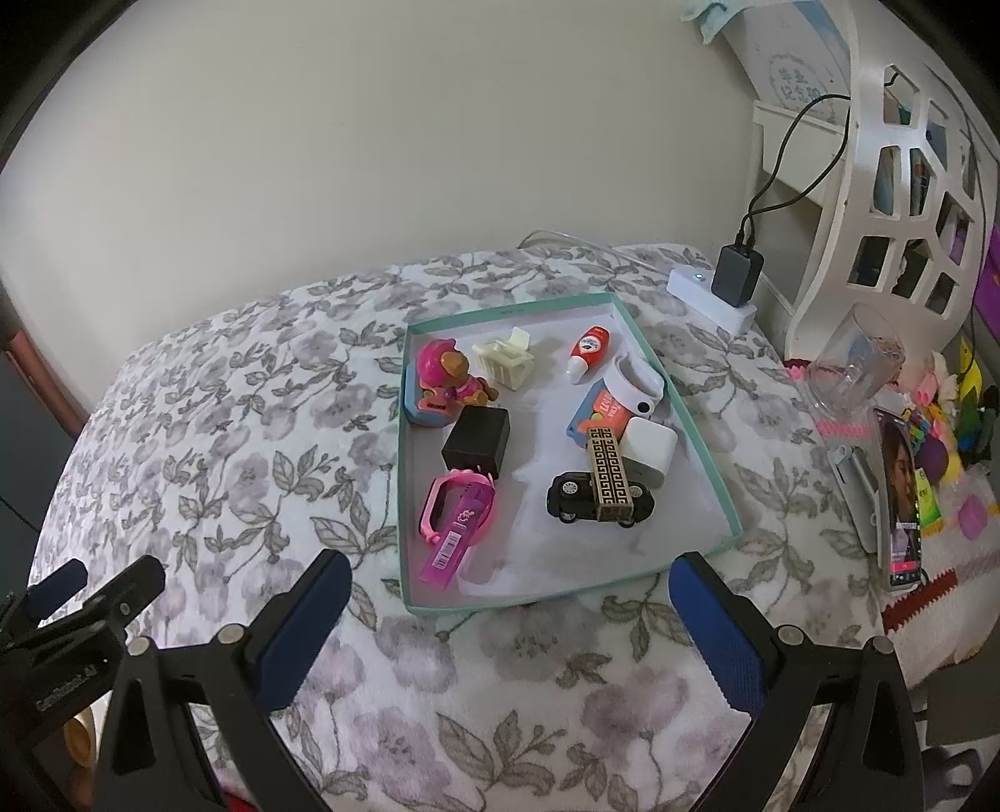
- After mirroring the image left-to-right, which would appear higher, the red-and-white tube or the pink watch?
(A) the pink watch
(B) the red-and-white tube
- B
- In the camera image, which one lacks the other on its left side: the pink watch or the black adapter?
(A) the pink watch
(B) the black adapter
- A
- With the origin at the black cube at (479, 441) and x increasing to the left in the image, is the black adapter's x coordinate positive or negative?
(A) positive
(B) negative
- B
